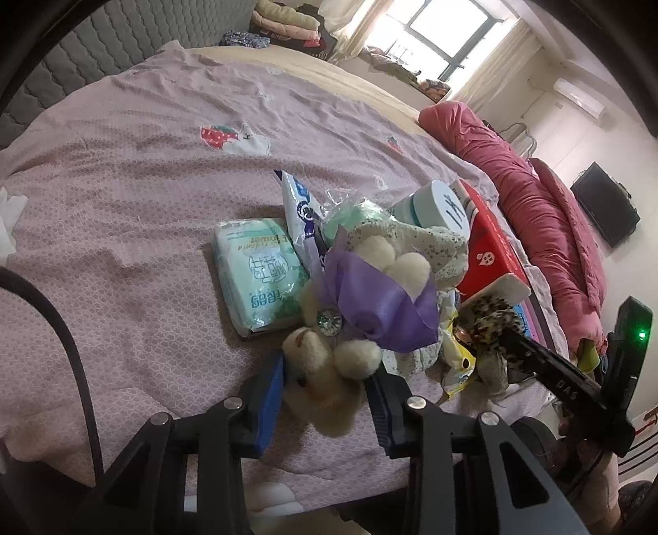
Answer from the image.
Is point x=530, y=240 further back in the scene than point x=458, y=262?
yes

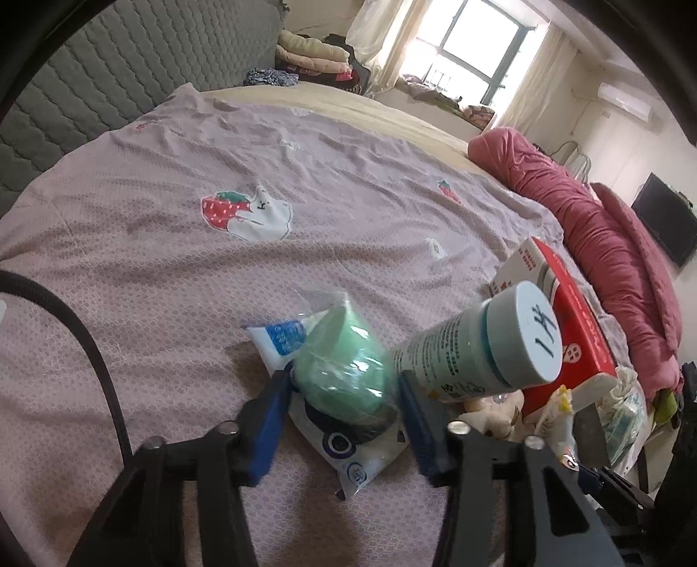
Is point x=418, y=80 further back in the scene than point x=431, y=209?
yes

